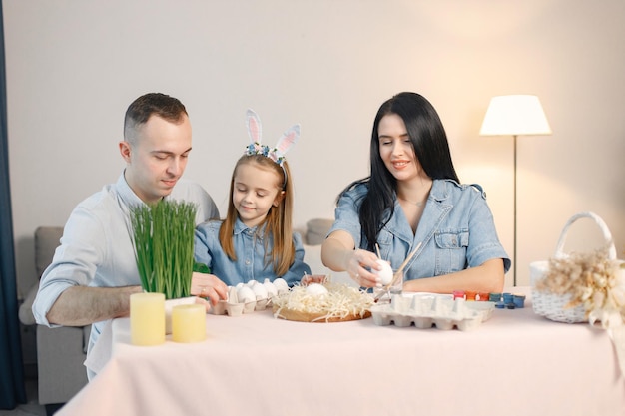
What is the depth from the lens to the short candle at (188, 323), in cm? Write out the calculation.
Edges: (188, 304), (188, 343)
True size across the view ≈ 7.8 cm
Apparent size = 343 − 304 = 39 px
Focal length ≈ 750 px
Depth = focal length × true size / apparent size = 750 × 7.8 / 39 = 150.0 cm
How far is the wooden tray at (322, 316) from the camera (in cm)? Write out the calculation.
Edges: (273, 314), (371, 316)
True size across the view ≈ 22.9 cm
Apparent size = √((371 − 273)² + (316 − 314)²) = 98 px
Depth = focal length × true size / apparent size = 750 × 22.9 / 98 = 175.3 cm
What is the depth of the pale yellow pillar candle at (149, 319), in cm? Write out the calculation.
Edges: (147, 292), (147, 346)
True size across the view ≈ 10.7 cm
Apparent size = 346 − 292 = 54 px
Depth = focal length × true size / apparent size = 750 × 10.7 / 54 = 148.6 cm
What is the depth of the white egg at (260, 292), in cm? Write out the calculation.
Edges: (255, 281), (263, 299)
True size across the view ≈ 5.1 cm
Apparent size = √((263 − 255)² + (299 − 281)²) = 20 px
Depth = focal length × true size / apparent size = 750 × 5.1 / 20 = 191.2 cm
